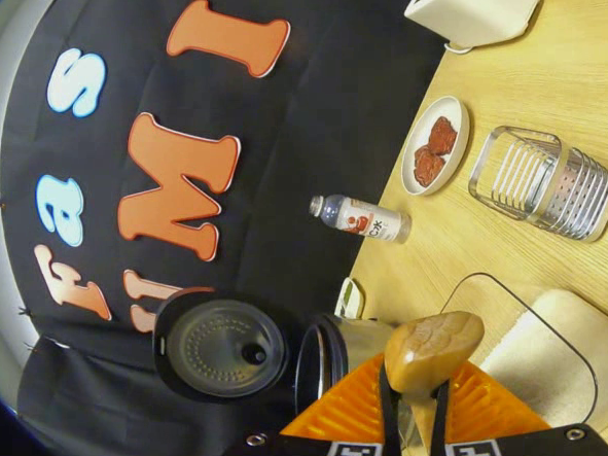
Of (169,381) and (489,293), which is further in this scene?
(169,381)

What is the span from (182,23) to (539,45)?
0.796 metres

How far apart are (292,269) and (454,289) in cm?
57.4

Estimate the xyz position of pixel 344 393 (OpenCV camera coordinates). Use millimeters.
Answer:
(10, 69, 106)

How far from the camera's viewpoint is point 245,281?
966 mm

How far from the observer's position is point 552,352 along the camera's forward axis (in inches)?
7.53

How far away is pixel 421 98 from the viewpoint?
727 mm

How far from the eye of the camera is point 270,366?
1.808 feet

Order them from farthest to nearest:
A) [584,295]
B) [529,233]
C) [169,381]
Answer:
1. [169,381]
2. [529,233]
3. [584,295]

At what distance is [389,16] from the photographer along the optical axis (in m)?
0.631

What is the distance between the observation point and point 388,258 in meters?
0.700

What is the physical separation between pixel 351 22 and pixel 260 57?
0.238 meters

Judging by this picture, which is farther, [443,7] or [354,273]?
[354,273]

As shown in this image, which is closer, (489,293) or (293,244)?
(489,293)

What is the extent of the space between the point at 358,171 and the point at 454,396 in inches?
30.15

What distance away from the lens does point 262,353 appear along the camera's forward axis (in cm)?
54.8

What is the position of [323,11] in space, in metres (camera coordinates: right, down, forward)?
(-0.001, -0.581, 0.631)

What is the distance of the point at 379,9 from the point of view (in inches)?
24.53

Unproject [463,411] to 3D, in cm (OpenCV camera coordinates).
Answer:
(4.7, 7.2, 8.4)

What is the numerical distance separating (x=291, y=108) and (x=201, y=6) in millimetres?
412

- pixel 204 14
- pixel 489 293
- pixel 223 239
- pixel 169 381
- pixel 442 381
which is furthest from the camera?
pixel 223 239

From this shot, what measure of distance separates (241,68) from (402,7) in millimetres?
435

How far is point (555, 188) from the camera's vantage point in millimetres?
179
